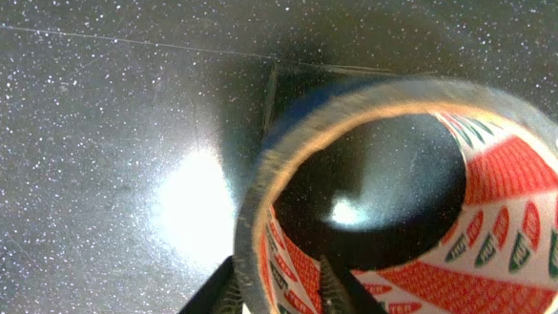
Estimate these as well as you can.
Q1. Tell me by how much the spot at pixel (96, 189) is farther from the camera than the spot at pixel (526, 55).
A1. Approximately 2 centimeters

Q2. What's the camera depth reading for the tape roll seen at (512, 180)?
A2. Approximately 9 centimeters

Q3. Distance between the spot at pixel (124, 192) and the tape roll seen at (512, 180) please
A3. Approximately 14 centimeters

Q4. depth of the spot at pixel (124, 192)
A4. Approximately 13 centimeters

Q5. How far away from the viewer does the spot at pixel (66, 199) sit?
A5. Approximately 13 centimeters

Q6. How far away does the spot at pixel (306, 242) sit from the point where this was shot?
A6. Approximately 13 centimeters

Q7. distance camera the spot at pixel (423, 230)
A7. Approximately 13 centimeters

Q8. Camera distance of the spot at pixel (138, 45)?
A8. Approximately 12 centimeters

